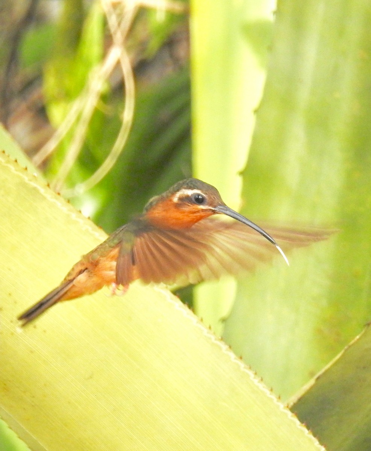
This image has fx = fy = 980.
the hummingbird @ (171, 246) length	14 cm
